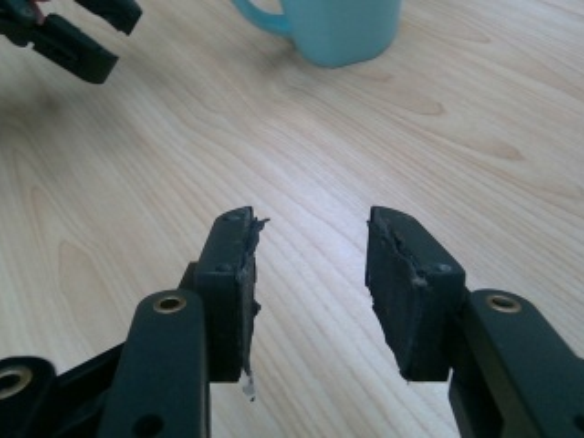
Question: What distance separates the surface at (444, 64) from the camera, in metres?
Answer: About 0.251 m.

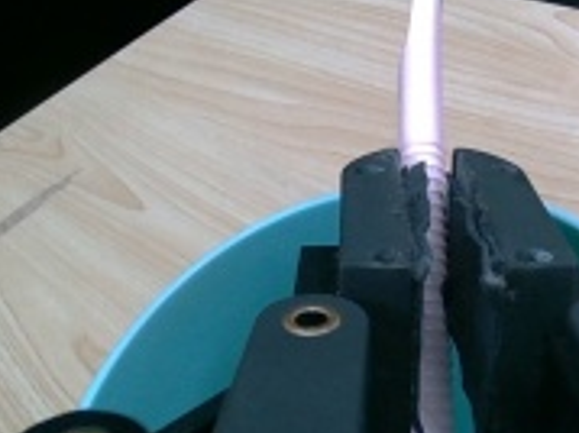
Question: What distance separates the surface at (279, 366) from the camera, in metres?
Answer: About 0.065 m.

